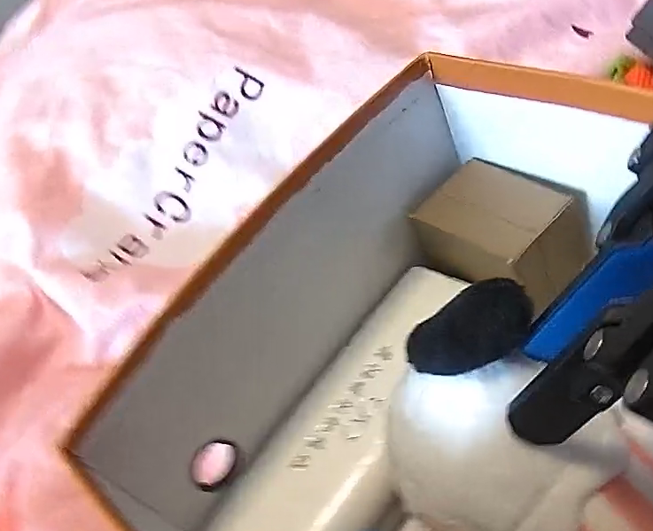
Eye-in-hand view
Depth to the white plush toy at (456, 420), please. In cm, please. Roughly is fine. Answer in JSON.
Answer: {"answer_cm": 18}
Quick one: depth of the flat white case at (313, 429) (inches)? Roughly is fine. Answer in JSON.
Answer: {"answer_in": 10}
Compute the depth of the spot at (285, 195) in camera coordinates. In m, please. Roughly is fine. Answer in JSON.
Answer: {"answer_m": 0.24}
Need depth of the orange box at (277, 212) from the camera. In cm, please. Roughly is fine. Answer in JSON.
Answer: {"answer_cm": 24}
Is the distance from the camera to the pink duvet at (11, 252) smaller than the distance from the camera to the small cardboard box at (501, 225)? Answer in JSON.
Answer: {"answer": false}
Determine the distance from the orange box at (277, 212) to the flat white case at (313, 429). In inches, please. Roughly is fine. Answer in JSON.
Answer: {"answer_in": 3}
